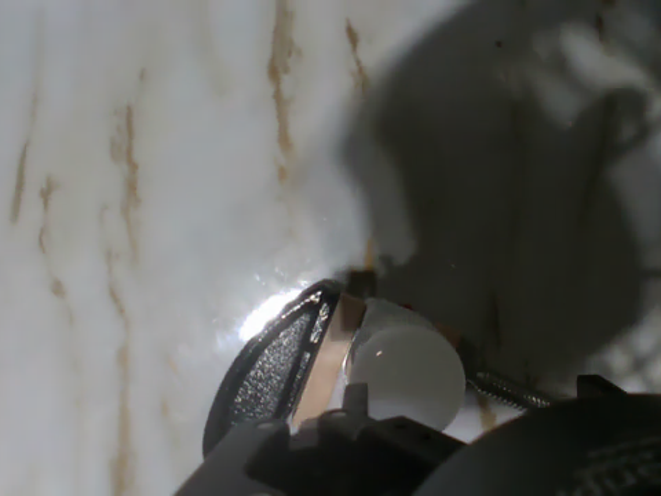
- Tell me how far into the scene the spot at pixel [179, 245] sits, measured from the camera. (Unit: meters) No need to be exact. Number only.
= 0.36
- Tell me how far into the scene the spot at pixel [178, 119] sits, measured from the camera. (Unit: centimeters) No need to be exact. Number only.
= 36
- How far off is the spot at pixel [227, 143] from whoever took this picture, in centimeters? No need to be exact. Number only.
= 36
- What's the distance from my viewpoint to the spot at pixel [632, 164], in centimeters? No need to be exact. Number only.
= 36
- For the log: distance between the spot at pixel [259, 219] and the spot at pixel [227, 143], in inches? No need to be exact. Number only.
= 2
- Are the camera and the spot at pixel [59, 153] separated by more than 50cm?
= No
